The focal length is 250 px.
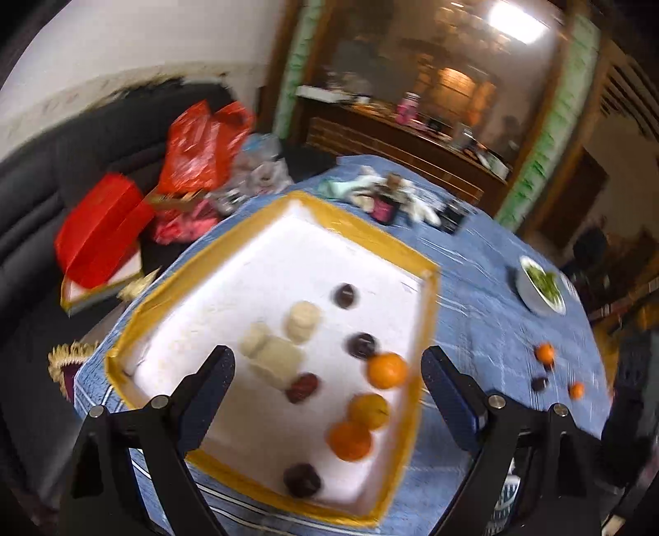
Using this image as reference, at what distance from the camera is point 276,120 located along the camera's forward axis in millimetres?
1404

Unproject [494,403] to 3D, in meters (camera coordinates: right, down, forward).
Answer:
(0.055, 0.042, 0.063)

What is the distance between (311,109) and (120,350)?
1.398 meters

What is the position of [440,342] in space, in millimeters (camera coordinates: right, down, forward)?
(136, 78, 279)

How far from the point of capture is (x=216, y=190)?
71.0cm

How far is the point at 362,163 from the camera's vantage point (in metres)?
0.643

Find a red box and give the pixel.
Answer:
[103, 235]

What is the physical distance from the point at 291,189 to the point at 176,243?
46.3cm

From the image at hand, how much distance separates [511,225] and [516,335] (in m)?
1.227

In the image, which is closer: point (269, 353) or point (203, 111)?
point (269, 353)

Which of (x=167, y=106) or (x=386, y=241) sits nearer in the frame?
(x=386, y=241)

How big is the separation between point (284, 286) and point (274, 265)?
32 millimetres

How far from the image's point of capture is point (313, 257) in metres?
0.313

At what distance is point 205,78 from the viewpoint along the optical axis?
35.39 inches

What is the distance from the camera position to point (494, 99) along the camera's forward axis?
844mm

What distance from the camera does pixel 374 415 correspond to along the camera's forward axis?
0.172 metres

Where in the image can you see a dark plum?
(538, 383)

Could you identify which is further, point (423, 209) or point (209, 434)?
point (423, 209)

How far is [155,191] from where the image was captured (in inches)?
25.52
